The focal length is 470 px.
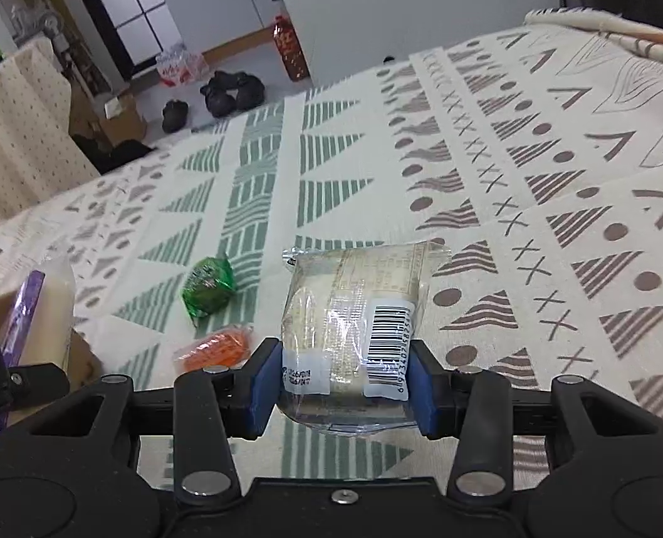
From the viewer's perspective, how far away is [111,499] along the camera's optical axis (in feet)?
0.169

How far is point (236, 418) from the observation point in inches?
3.73

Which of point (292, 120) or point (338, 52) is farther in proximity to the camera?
point (338, 52)

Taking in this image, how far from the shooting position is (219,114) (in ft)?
5.938

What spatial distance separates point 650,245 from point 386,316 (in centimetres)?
21.3

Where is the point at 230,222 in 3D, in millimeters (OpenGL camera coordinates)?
(-95, 43, -432)

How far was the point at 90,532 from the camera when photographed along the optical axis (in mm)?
45

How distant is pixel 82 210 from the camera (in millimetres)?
603

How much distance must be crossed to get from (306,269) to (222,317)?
0.689ft

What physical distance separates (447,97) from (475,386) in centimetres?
41.1

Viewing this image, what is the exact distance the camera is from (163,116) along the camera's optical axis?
6.821ft

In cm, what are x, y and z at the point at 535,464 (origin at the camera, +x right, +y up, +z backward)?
(9.0, -9.0, -18.3)

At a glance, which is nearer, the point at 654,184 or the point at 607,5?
the point at 654,184

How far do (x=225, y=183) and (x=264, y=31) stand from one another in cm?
228.0

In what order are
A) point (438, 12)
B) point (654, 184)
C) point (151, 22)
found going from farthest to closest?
point (151, 22) > point (438, 12) > point (654, 184)

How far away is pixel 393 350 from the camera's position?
121 millimetres

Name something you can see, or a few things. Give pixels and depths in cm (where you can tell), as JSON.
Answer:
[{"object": "small green packet", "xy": [208, 285], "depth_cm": 33.2}, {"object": "orange packet", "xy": [213, 351], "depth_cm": 29.6}, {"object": "clear-wrapped pale snack", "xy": [356, 318]}]

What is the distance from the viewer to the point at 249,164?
0.495m
